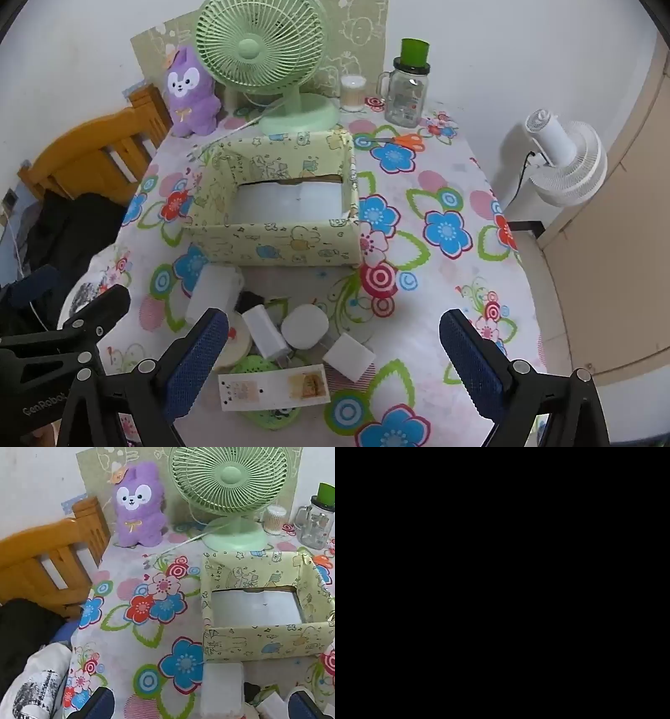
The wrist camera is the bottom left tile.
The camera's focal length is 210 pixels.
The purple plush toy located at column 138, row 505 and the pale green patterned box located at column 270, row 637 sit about 41.9 cm from each other.
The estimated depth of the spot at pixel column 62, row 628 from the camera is 79.0 cm.
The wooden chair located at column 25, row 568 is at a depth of 68.5 cm.
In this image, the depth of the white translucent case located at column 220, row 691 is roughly 24.0 cm.
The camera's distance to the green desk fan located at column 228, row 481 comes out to 32.6 cm.
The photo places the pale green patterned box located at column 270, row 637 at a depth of 23.6 cm.
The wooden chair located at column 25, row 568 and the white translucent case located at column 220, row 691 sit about 79.4 cm from each other.
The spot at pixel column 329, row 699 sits 21.7 cm from the camera.
